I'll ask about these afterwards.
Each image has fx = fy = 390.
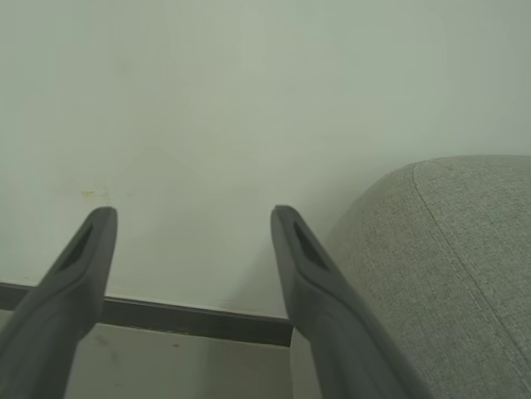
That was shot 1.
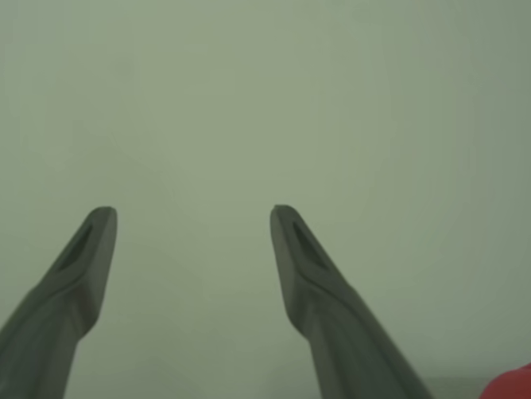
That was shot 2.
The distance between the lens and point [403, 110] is 38.4cm.
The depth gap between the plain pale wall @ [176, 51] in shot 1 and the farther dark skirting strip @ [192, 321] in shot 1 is 16.8cm.
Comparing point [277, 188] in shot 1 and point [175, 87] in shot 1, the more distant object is point [277, 188] in shot 1.
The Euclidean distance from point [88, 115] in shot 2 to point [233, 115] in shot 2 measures 14.3cm.
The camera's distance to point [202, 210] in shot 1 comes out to 41.6cm.
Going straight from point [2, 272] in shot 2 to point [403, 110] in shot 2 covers 44.5cm.
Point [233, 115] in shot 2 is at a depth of 37.7cm.
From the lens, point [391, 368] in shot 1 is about 6.7cm away.
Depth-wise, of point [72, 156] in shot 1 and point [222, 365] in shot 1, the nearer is point [72, 156] in shot 1.
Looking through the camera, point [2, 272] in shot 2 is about 39.7cm away.
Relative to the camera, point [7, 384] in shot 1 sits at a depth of 5.7cm.
